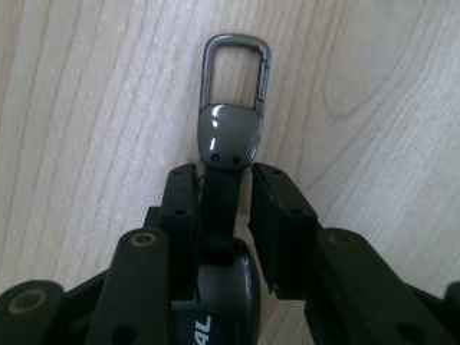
1. What's the grasp width for the metal key clip?
2.1 cm.
